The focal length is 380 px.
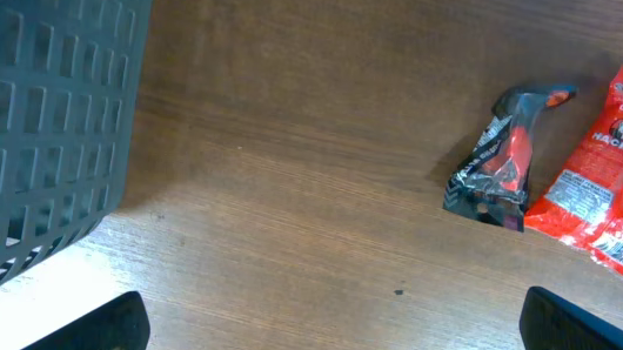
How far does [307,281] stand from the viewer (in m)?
0.373

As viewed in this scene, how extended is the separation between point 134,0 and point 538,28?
354mm

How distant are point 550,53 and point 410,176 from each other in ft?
0.554

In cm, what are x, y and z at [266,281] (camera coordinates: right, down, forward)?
(-4.4, 10.4, 37.8)

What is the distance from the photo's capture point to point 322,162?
362 mm

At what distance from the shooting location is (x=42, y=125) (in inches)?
9.64

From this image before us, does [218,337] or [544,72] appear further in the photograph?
[218,337]

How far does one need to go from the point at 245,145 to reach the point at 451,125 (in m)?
0.195

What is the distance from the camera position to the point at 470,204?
33.5 centimetres

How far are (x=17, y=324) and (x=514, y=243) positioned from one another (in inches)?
19.98

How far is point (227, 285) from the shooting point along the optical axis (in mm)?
383

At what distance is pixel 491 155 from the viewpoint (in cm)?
32.3

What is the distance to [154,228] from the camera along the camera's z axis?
386 millimetres

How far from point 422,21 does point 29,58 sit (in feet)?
0.964

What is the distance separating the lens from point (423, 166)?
1.153ft

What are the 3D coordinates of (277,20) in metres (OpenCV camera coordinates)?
(-0.031, -0.143, 0.356)

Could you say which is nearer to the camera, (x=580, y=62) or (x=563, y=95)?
(x=563, y=95)

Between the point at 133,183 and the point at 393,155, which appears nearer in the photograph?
the point at 393,155

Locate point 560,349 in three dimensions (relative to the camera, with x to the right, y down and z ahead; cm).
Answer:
(5.2, 3.7, 7.6)

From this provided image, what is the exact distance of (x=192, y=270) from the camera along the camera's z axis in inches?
15.19

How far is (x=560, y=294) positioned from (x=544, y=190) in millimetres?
102
